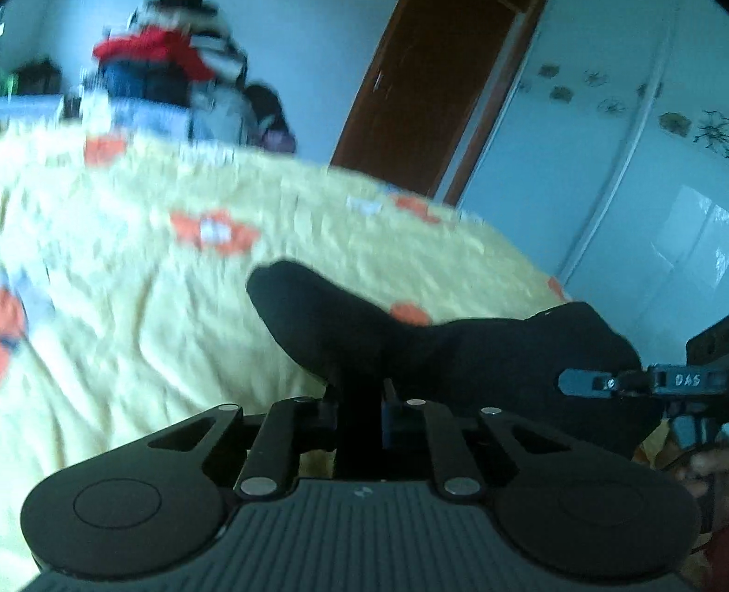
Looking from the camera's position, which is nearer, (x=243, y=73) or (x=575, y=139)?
(x=575, y=139)

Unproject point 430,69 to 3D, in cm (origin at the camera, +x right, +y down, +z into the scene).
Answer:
(47.1, -161.4, 204.3)

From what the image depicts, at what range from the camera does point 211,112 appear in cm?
151.5

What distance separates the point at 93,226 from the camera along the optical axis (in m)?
0.239

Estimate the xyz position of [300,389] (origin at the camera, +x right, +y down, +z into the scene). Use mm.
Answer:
(-38, 55, 196)

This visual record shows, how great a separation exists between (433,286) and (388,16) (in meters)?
2.394

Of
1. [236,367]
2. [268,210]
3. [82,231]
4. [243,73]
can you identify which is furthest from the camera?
[243,73]

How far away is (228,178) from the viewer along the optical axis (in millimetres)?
444

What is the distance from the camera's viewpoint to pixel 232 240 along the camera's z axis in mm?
309

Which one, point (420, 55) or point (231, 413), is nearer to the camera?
point (231, 413)

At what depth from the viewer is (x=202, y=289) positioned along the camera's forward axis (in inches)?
9.32

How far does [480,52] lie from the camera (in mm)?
1974

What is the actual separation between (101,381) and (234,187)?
344 millimetres

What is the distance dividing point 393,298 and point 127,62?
5.788 ft

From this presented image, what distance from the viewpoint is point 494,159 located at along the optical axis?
133.5 centimetres

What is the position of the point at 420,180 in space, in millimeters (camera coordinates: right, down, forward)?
(433, -889, 2535)

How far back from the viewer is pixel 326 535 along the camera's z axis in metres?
0.046

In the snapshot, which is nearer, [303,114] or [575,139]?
[575,139]

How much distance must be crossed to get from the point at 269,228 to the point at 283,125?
1.977m

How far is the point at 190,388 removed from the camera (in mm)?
165

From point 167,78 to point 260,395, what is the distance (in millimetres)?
1744

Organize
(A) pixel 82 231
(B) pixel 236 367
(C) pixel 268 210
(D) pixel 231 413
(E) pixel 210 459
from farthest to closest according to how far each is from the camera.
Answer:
(C) pixel 268 210 → (A) pixel 82 231 → (B) pixel 236 367 → (D) pixel 231 413 → (E) pixel 210 459

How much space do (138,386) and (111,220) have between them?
20.1cm
